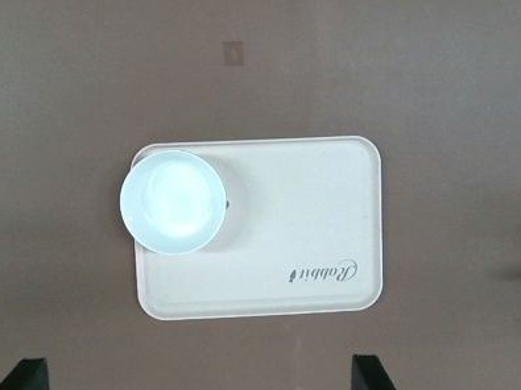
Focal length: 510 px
- the white bowl at <173, 200> width estimate (centimetres): 12
- depth at the white bowl at <173, 200> (centimetres): 61
